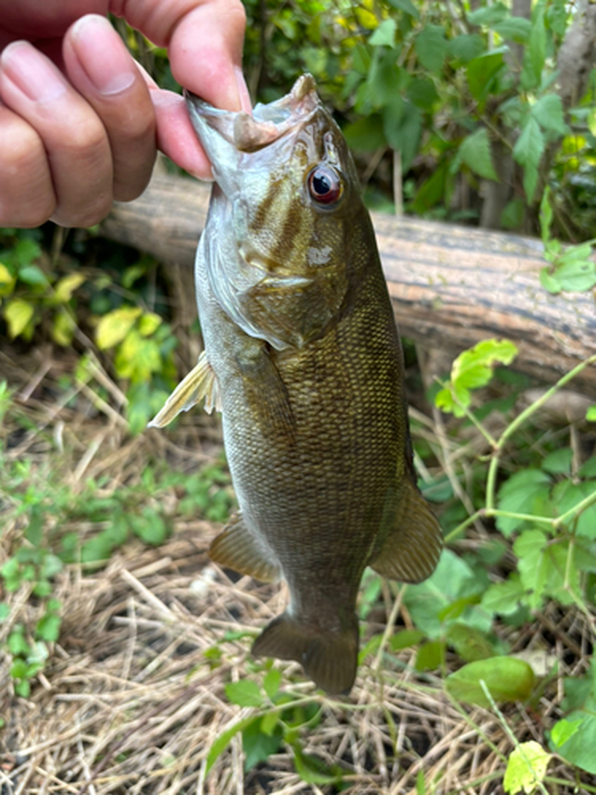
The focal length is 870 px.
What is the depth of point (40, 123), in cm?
34.1
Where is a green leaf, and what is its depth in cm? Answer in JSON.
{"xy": [495, 681], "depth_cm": 46.0}
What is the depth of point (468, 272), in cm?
54.2
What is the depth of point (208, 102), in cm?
35.9
